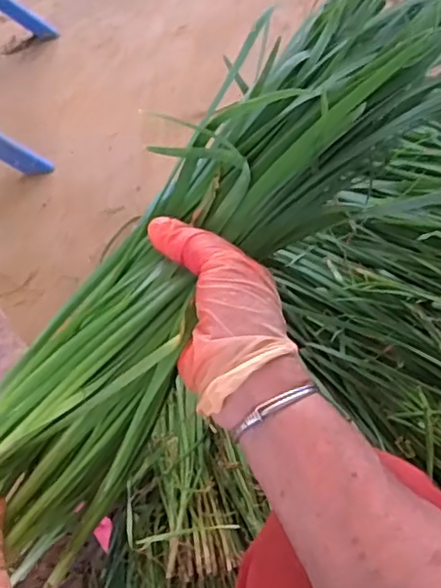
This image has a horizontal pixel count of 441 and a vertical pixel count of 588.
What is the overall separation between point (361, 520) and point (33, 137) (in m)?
0.955

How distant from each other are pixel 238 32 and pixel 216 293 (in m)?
1.003

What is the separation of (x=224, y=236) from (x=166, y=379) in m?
0.098

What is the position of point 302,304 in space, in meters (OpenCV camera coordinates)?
(0.109, 0.018, 0.826)

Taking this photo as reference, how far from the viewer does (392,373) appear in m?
0.760

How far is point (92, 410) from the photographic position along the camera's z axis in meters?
0.391

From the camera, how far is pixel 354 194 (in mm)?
846

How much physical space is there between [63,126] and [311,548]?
3.145 feet

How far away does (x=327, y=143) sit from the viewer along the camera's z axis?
41.4 cm

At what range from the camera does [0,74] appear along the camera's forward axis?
1.200m

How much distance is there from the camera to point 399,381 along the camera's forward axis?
75.3cm

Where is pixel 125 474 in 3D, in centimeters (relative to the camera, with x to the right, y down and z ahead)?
(-6.2, 11.8, 39.4)

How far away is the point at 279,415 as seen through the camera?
1.135ft

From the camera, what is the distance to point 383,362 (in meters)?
0.772

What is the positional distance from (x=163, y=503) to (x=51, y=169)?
615mm

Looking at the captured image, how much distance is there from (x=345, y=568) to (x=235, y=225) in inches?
8.49

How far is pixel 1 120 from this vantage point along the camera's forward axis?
1.120m

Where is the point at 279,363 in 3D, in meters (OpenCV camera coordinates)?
(0.034, 0.041, 0.354)
